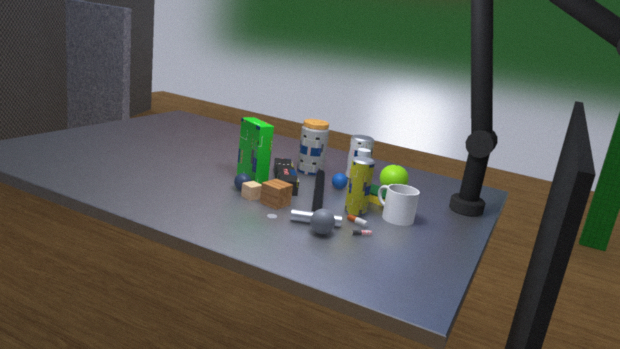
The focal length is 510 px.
Q: The can @ (359,185) and the block @ (276,194): distance?
A: I get 19.1 cm.
Q: Give me the depth of the battery @ (357,220).
A: The camera is 115.5 cm from the battery @ (357,220).
Q: Find the distance between the battery @ (357,220) and the ball @ (339,181).
A: Close to 21.6 cm.
Q: Check if the ball @ (339,181) is closer to camera than the spot at (377,279). Answer yes or no.
A: no
Q: If I drew a straight line from the spot at (349,196) to the spot at (495,309), how long would it be?
A: They're about 183.0 cm apart.
